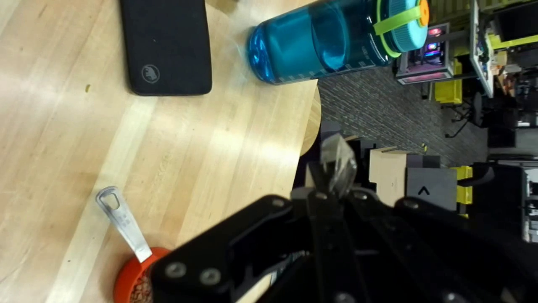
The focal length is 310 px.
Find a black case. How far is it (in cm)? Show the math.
Pixel: (165, 23)
Edge pixels: (126, 49), (209, 44)
Span in pixels = sqrt((209 - 126)^2 + (49 - 44)^2) = 83 px
Physical span: about 9.1 cm
Depth = focal length * physical span / span in pixels = 310 * 9.1 / 83 = 34.0 cm
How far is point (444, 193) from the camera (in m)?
1.645
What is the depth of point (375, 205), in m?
0.121
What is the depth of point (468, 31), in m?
2.594
